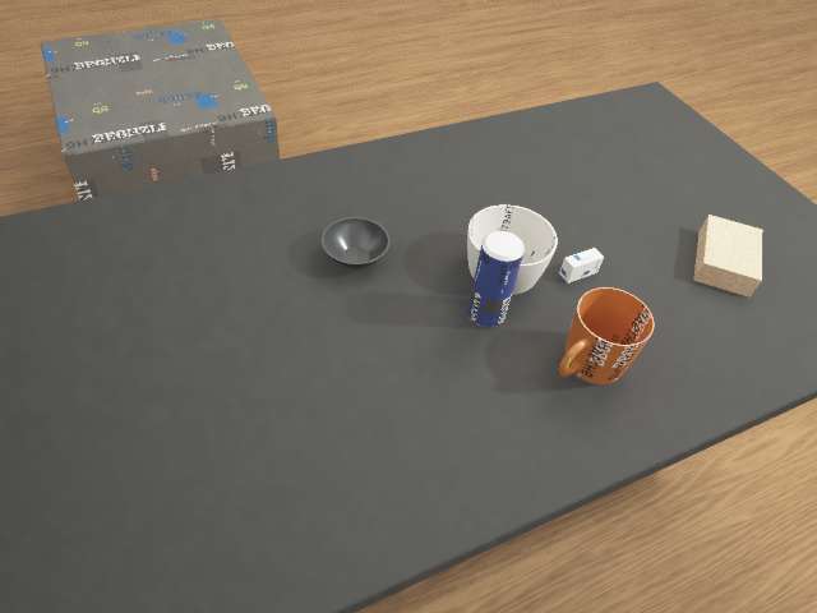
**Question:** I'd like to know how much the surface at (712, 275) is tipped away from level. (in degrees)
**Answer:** Around 90 deg

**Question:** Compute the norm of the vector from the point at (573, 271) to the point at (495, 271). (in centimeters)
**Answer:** Around 18.7 centimetres

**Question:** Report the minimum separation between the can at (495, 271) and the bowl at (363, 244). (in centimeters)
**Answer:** Around 13.5 centimetres

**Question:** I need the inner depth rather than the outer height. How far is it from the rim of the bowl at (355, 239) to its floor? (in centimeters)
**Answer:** Around 3.2 centimetres

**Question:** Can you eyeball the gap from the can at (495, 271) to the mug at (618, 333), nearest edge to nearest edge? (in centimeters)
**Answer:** Around 8.3 centimetres

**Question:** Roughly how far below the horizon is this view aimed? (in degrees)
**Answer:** Around 49 deg

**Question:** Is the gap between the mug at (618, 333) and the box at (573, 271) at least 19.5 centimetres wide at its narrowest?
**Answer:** No

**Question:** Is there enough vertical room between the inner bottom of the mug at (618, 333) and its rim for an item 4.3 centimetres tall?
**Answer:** Yes

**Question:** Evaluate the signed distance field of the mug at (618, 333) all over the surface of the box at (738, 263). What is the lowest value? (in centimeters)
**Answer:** Around 19.5 centimetres

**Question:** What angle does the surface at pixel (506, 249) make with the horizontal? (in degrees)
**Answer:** Around 1 deg

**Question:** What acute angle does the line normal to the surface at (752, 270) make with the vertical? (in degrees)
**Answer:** Around 1 deg

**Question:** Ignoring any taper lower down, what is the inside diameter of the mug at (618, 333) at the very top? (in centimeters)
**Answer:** Around 9.0 centimetres

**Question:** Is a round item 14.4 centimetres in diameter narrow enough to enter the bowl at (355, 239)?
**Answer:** No

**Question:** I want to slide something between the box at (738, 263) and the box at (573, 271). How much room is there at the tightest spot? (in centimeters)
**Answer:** Around 14.6 centimetres

